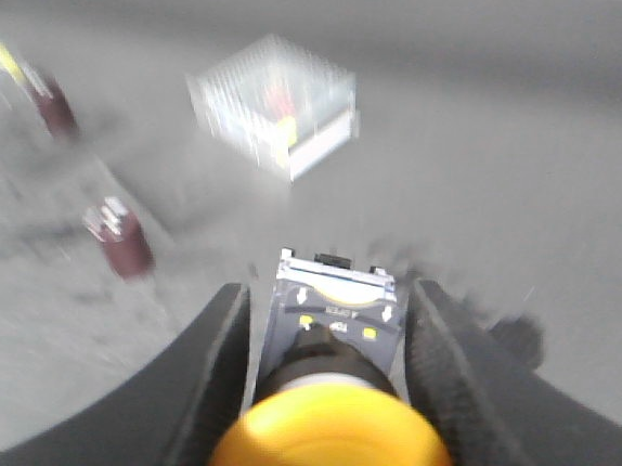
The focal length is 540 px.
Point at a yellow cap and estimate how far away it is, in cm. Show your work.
Position in the image: (313, 425)
Opposite edges: (233, 424), (429, 424)
Apparent size = 429 − 233 = 196 px
Physical size ≈ 3.0 cm
Distance from the camera = focal length × physical size ÷ apparent size = 540 × 3.0 ÷ 196 = 8.3 cm
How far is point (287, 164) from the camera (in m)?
0.463
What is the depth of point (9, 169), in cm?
49.1
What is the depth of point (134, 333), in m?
0.367
